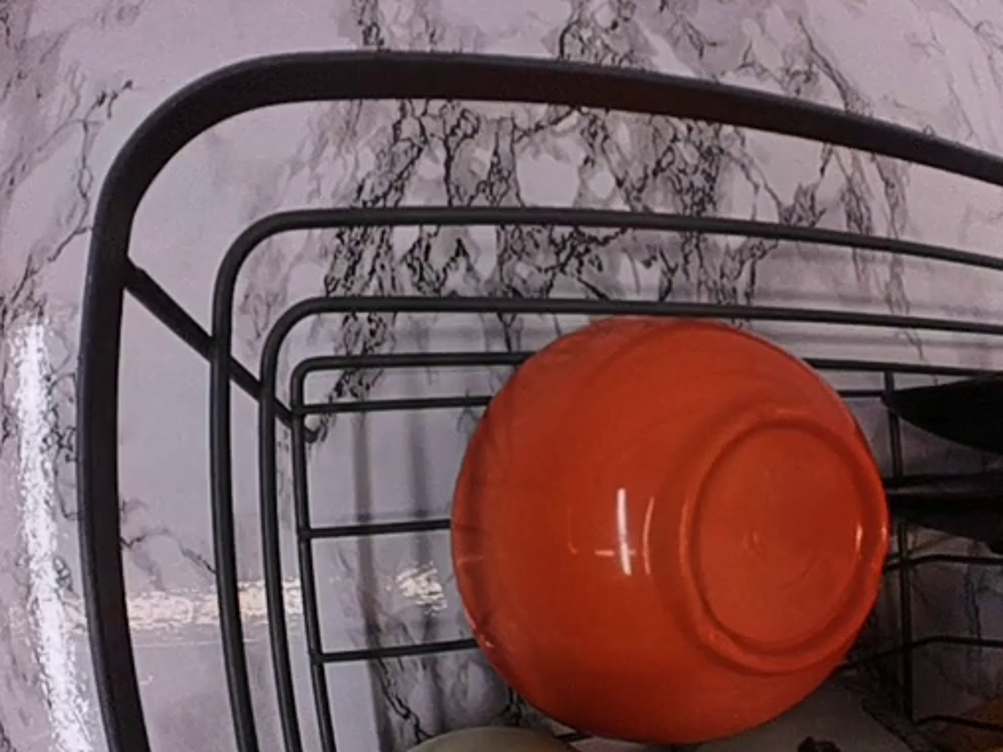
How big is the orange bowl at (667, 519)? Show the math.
Physical size ~ 9.9 cm
Opposite edges: (454, 530), (887, 530)
Size in pixels = 887 - 454 = 433 px
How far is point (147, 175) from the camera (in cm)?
6.8
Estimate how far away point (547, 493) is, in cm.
13.3
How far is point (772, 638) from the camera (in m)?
0.132
